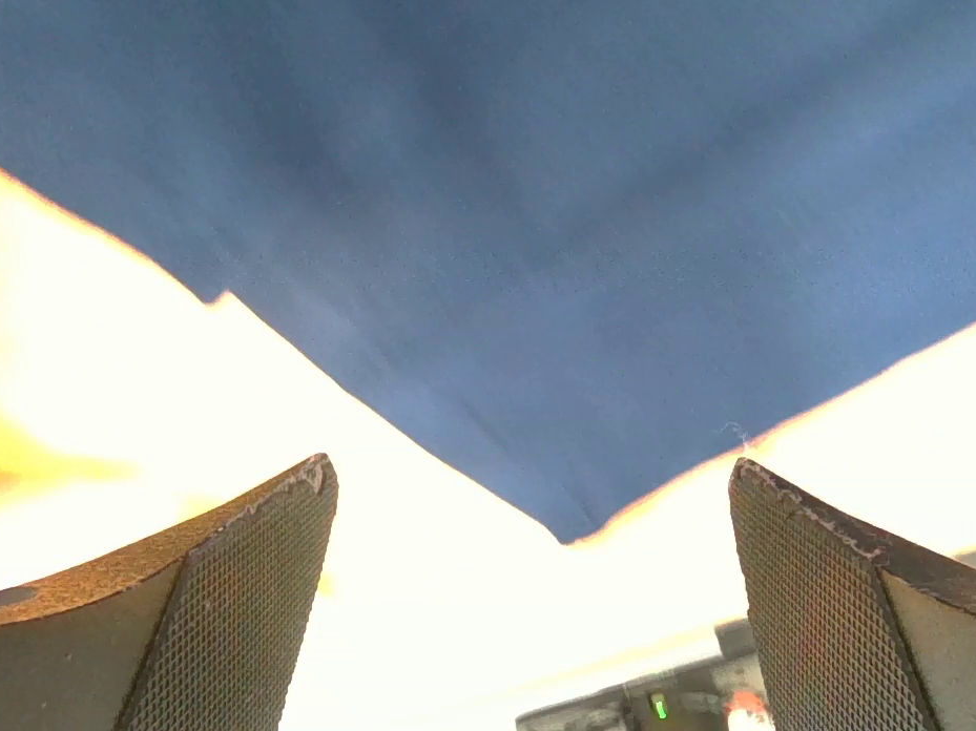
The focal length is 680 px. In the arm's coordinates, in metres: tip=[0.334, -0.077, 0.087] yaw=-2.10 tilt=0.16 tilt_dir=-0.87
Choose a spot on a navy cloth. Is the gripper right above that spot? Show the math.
Navy cloth: at (601, 218)
Where the gripper would land: (518, 268)
Offset right in the image ≈ 0.024 m
Offset up in the image ≈ 0.016 m
Image right, in the arm's axes = (cos(yaw), sin(yaw)) = (cos(-2.10), sin(-2.10)) = (-0.505, -0.863)
Image up, in the arm's axes = (-sin(yaw), cos(yaw)) = (0.863, -0.505)
Move = offset right × image right + offset up × image up = 0.024 × (-0.505, -0.863) + 0.016 × (0.863, -0.505) = (0.002, -0.029) m
Goal = tip + move = (0.334, -0.077) + (0.002, -0.029) = (0.336, -0.106) m
Length of the move = √(0.002² + (-0.029)²) = 0.029 m
Lined up (within 0.02 m)? 0.029 ≥ 0.02, so no
